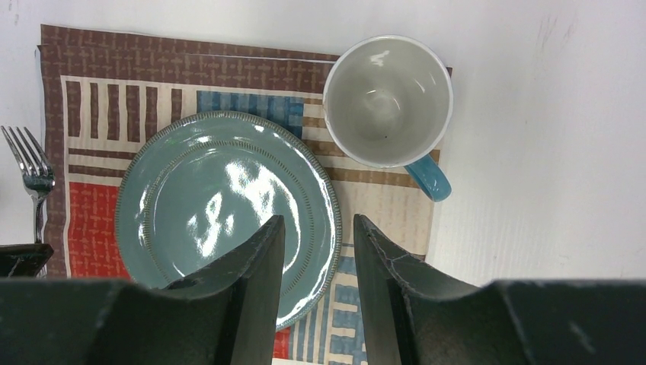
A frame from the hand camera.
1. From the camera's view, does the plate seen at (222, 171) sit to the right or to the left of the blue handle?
Left
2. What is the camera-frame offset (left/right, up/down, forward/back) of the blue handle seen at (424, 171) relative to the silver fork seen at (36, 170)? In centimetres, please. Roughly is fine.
33cm right, 0cm down, 7cm back
